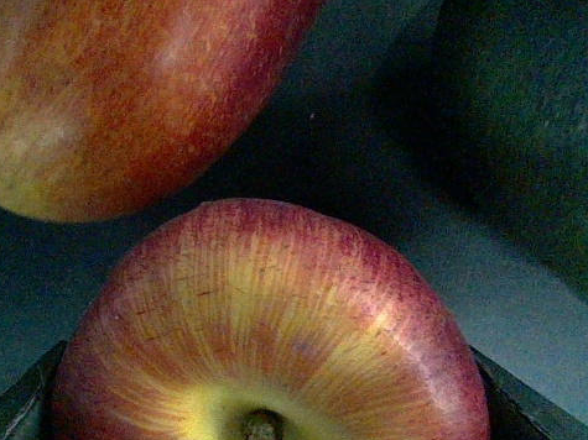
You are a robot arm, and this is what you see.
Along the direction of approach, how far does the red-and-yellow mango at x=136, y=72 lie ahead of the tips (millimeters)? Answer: around 10 mm
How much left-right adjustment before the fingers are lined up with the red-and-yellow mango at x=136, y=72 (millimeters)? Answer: left 22 mm
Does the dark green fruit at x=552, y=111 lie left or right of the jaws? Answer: right
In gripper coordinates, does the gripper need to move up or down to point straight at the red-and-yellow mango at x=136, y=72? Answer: up
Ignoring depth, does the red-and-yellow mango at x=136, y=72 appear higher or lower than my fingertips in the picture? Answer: higher
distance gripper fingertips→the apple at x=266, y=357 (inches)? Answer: around 1.2 in
